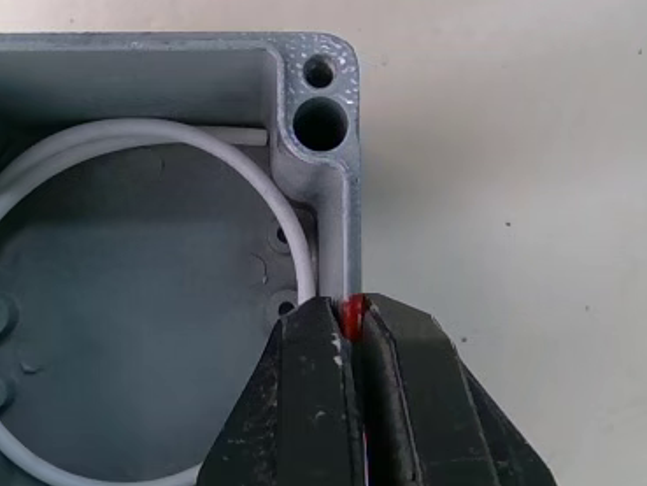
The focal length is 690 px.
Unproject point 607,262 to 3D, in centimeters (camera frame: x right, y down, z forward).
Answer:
(5.5, 0.4, 13.6)

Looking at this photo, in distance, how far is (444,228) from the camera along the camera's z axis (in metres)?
0.133

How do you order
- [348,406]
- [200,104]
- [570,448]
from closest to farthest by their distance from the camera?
[348,406] < [200,104] < [570,448]

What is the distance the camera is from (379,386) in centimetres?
7.7

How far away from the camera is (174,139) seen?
11.0 cm

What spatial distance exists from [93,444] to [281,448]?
0.204 feet

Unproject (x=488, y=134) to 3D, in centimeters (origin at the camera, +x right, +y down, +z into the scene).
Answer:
(3.1, -2.1, 13.5)

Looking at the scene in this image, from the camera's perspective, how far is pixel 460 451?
64mm

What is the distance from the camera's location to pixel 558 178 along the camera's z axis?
0.447 feet

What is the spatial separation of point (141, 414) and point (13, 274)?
0.106 ft

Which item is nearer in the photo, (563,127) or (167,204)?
(167,204)

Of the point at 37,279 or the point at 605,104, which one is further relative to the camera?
the point at 605,104

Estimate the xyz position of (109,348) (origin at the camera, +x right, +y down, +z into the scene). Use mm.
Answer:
(-37, 18, 115)

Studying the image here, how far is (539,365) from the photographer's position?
0.435 feet

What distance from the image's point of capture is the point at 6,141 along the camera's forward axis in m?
0.113

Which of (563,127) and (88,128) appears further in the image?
(563,127)

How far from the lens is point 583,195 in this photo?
13.6cm

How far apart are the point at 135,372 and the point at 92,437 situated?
13mm

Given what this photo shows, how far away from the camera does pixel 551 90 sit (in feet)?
0.451

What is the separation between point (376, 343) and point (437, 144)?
61 mm

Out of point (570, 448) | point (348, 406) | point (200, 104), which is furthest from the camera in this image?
point (570, 448)

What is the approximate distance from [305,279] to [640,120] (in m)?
0.077
